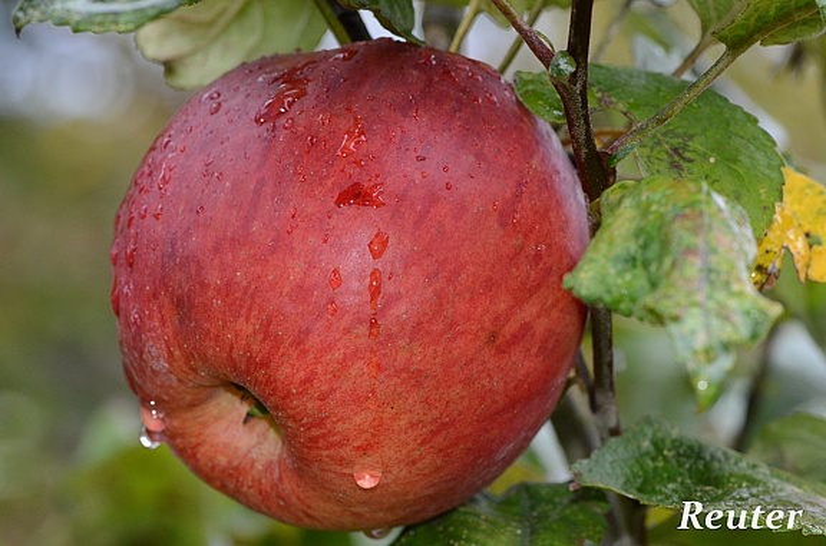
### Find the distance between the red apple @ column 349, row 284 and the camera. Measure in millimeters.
262mm.

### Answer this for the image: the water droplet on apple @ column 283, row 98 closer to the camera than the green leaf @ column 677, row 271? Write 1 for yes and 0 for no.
0

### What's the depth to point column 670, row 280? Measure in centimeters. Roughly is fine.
22cm.

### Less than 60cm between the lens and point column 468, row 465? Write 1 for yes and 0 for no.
1

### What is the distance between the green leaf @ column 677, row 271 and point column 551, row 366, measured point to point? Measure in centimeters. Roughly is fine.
7cm.

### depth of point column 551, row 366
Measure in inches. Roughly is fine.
11in.

